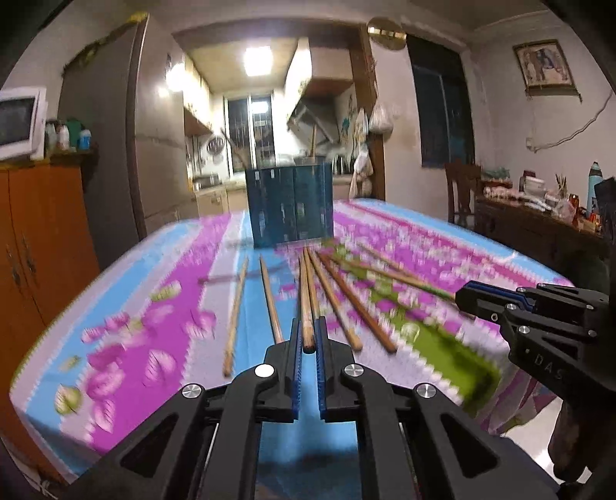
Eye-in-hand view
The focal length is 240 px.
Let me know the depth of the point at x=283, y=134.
130.8 in
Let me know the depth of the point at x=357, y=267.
12.1 in
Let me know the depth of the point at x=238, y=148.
130.6 in
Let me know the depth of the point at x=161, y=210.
36.1 in
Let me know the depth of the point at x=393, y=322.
7.6 in
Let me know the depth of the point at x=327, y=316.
8.4 in
